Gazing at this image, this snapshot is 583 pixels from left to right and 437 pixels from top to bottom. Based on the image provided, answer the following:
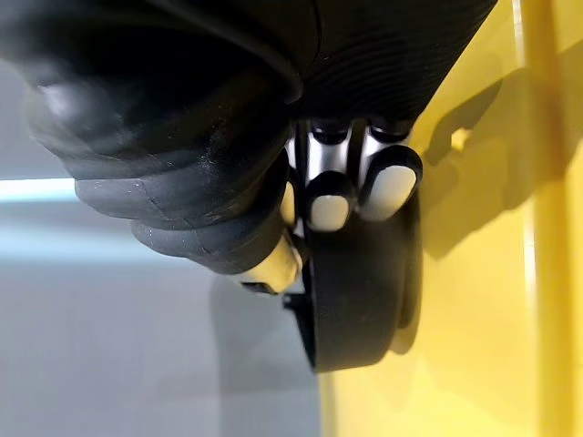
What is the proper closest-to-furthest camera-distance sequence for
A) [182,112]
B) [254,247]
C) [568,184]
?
1. [182,112]
2. [254,247]
3. [568,184]

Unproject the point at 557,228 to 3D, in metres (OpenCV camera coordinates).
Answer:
(0.129, 0.000, 0.128)

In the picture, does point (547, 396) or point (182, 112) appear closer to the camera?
point (182, 112)

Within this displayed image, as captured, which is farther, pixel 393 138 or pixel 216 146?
pixel 393 138

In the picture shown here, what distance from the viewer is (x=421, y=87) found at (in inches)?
3.24

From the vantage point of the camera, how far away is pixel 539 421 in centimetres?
13.6

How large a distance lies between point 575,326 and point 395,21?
6.19 inches

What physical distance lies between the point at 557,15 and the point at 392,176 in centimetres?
10.6

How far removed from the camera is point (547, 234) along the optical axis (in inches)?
5.13

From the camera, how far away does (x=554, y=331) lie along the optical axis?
131 mm

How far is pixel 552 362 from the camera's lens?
131mm

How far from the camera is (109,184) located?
63 millimetres

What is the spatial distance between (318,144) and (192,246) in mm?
68

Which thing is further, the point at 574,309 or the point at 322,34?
the point at 574,309

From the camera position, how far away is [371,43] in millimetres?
65

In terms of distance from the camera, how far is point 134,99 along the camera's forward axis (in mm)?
45

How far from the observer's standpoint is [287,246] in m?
0.118

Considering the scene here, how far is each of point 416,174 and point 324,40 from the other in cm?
6.9

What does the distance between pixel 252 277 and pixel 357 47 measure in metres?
0.082

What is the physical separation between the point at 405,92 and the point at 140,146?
0.249 ft

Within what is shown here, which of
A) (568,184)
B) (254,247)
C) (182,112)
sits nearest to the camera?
(182,112)

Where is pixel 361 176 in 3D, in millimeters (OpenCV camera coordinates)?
(34, -24, 122)

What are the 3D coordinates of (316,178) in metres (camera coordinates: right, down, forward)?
(0.015, -0.022, 0.123)
